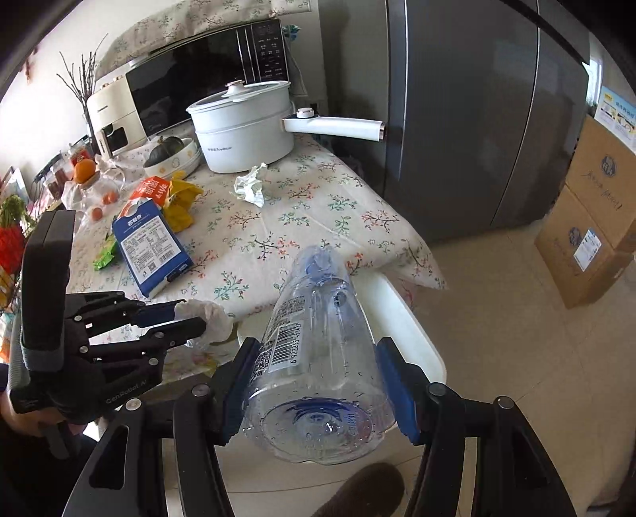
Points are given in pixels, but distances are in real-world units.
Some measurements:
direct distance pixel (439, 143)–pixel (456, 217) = 0.257 meters
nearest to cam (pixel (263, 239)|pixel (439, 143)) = pixel (263, 239)
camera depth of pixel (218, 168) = 0.466 meters
